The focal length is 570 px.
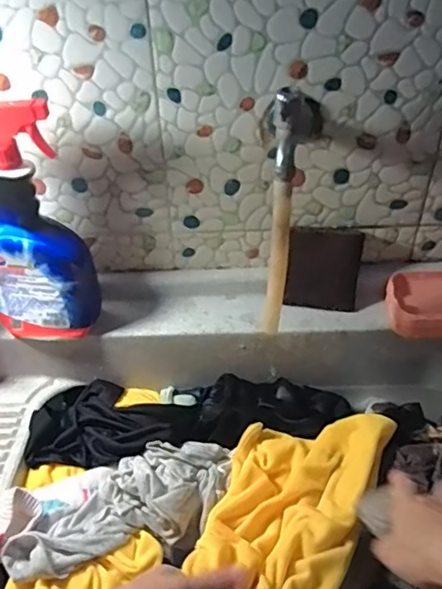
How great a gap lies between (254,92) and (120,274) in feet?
0.933

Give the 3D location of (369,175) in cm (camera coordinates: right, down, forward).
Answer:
(16.7, -13.1, 67.1)

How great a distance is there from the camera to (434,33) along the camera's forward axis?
578 mm

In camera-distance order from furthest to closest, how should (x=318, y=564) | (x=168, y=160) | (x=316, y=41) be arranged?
(x=168, y=160)
(x=316, y=41)
(x=318, y=564)

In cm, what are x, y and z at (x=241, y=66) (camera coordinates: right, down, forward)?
(2.0, -22.2, 59.8)

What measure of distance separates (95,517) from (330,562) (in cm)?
25.3

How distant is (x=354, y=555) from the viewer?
1.737 feet

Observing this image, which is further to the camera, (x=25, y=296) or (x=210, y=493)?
(x=25, y=296)

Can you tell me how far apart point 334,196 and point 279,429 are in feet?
0.932

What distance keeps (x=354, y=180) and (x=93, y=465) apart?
45.0cm

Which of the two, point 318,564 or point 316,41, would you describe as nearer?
point 318,564

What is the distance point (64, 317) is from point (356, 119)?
1.288 feet

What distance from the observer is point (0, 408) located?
0.722 m

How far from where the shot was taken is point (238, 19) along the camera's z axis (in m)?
0.569

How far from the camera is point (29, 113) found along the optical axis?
21.99 inches

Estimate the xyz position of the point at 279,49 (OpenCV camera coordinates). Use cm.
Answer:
(5.6, -23.3, 58.6)

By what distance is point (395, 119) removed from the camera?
0.631 meters

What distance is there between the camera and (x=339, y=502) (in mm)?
565

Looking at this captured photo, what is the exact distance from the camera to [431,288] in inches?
28.13

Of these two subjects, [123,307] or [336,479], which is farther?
[123,307]

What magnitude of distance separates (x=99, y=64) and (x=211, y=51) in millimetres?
112

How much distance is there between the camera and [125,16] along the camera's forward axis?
569 mm

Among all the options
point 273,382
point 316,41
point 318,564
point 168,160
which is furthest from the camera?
point 273,382
